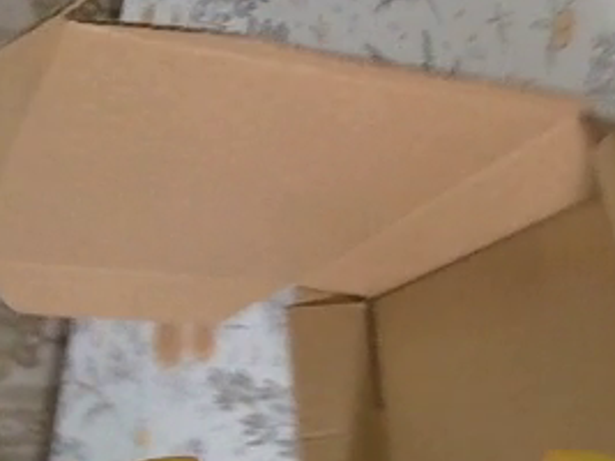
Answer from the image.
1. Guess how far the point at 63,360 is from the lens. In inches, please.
30.3 inches.
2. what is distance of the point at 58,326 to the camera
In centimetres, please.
76.7 centimetres.
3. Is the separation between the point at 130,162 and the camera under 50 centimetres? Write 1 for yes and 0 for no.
1
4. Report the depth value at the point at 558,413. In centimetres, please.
31.9 centimetres.
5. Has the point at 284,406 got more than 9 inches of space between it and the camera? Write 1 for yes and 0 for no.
1
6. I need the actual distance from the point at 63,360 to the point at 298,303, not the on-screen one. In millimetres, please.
417 millimetres.
